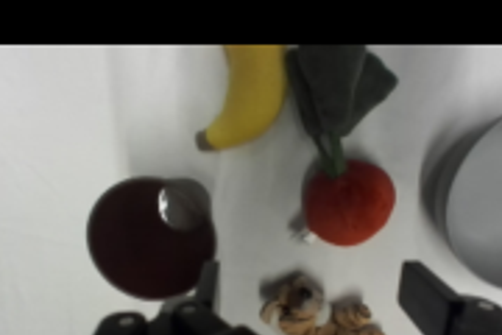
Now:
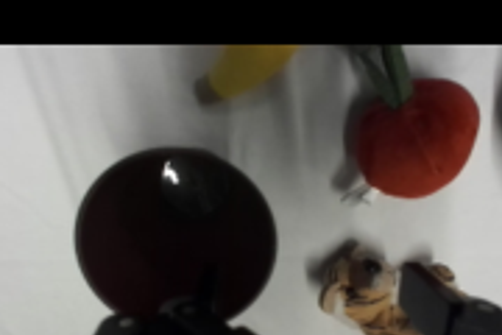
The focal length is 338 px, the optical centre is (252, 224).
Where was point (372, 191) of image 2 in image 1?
[310, 235]
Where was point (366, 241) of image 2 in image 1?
[309, 273]
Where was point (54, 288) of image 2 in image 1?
[61, 265]
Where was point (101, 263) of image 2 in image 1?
[102, 245]
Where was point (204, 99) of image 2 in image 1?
[202, 146]
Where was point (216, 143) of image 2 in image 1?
[205, 179]
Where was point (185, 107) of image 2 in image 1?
[187, 149]
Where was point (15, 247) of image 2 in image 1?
[41, 227]
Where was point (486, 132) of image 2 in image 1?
[411, 208]
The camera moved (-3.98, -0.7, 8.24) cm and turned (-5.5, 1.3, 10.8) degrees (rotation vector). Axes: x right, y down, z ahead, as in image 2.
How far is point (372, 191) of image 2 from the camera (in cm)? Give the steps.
In image 1: (310, 235)
Lens distortion: small
Corrected for the turn = (310, 235) rotated by (5.5, -1.3, -10.8) degrees = (300, 192)
Disparity in x = 300 - 372 = -72 px
Pixels from centre = 300 - 252 = 48 px
Depth = (focal length * move right - pixels from centre * move ahead) / disparity = (338 * (-3.98) - 48 * 8.24) / (-72) = (-1345.24 - 395.52) / (-72) = -1740.76 / (-72) = 24.2 cm
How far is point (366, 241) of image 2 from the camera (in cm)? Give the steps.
In image 1: (309, 273)
Lens distortion: small
Corrected for the turn = (309, 273) rotated by (5.5, -1.3, -10.8) degrees = (306, 230)
Disparity in x = 306 - 366 = -60 px
Pixels from centre = 306 - 252 = 54 px
Depth = (focal length * move right - pixels from centre * move ahead) / disparity = (338 * (-3.98) - 54 * 8.24) / (-60) = (-1345.24 - 444.96) / (-60) = -1790.2 / (-60) = 29.8 cm
